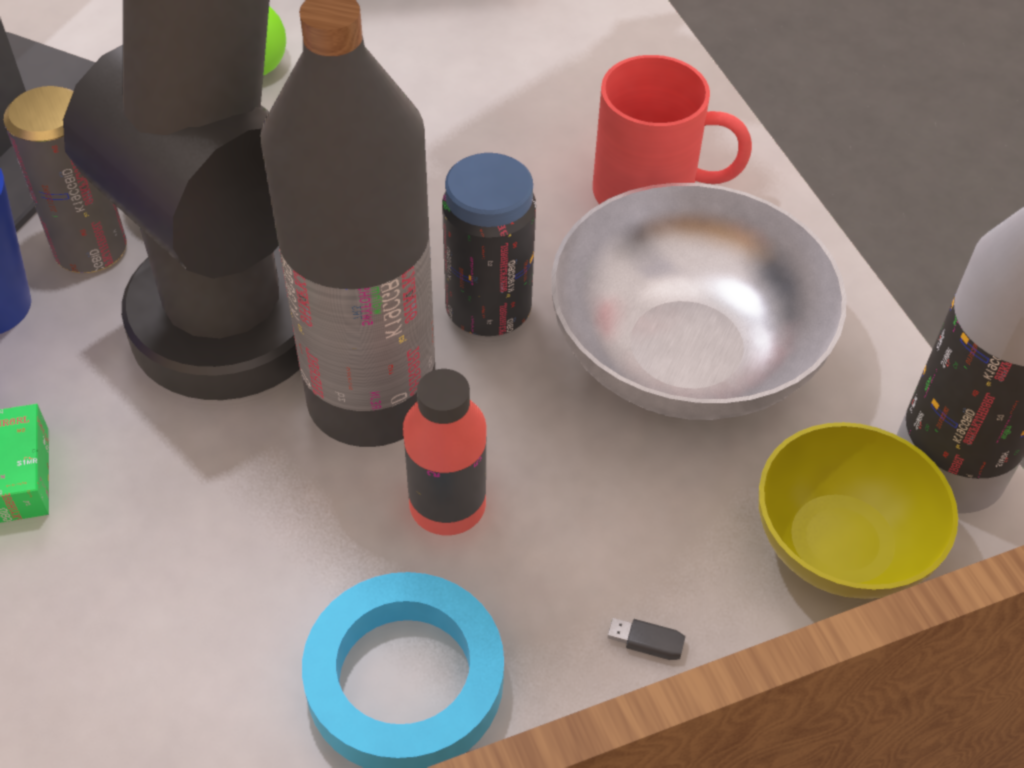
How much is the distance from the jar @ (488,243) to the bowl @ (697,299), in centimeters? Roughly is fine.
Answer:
18
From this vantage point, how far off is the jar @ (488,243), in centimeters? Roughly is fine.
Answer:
85
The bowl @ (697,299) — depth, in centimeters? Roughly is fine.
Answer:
95
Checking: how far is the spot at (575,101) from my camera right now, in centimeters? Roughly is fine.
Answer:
109
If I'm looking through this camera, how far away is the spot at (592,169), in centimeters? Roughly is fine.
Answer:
104
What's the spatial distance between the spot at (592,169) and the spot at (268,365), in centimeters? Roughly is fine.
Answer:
32
